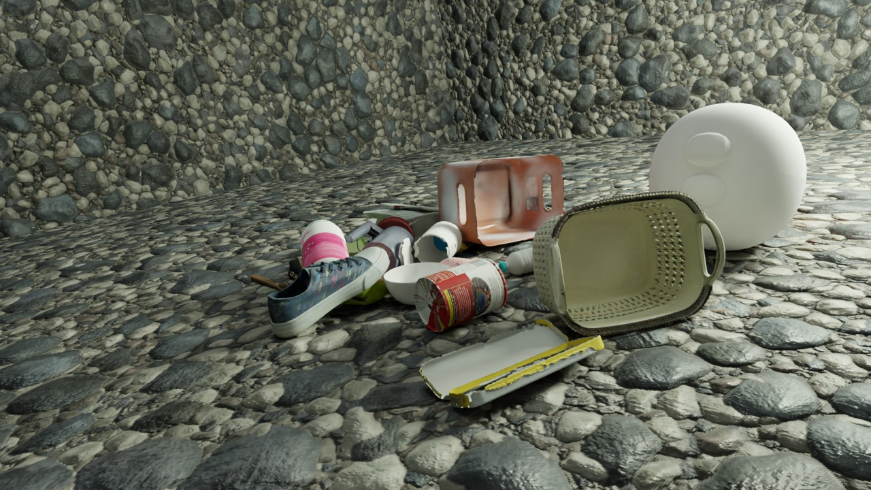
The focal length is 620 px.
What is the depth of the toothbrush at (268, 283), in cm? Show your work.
Edge pixels: (249, 276), (285, 287)
Real span across the view ≈ 7.7 cm
Span in pixels = √((285 - 249)² + (287 - 276)²) = 38 px
Depth = focal length · real span / span in pixels = 620 · 7.7 / 38 = 125.6 cm
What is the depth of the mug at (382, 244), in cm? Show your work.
Edge pixels: (346, 240), (414, 240)
Real span across the view ≈ 13.8 cm
Span in pixels = 414 - 346 = 68 px
Depth = focal length · real span / span in pixels = 620 · 13.8 / 68 = 125.8 cm
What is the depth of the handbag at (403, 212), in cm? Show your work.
Edge pixels: (363, 213), (438, 220)
Real span across the view ≈ 18.0 cm
Span in pixels = √((438 - 363)² + (220 - 213)²) = 75 px
Depth = focal length · real span / span in pixels = 620 · 18.0 / 75 = 148.8 cm
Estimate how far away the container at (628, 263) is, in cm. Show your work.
Edge pixels: (533, 260), (725, 260)
Real span across the view ≈ 27.4 cm
Span in pixels = 725 - 533 = 192 px
Depth = focal length · real span / span in pixels = 620 · 27.4 / 192 = 88.5 cm
